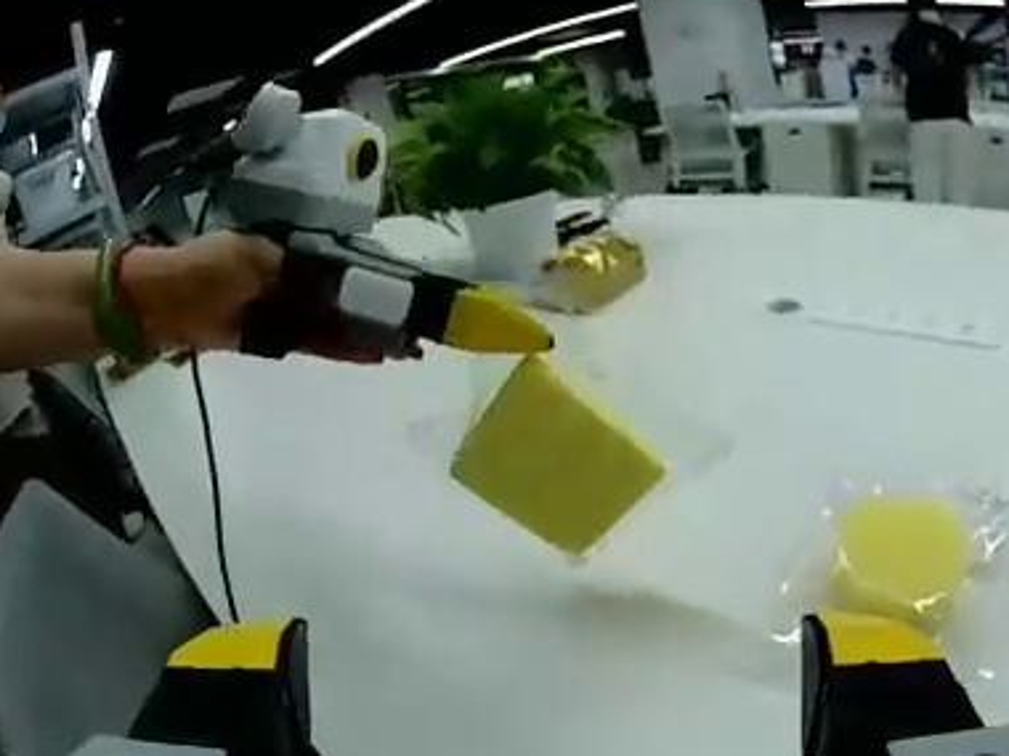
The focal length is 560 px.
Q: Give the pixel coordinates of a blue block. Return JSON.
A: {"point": null}
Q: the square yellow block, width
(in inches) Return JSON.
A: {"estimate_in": 3.3}
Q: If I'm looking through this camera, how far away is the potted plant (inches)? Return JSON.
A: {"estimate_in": 30.5}
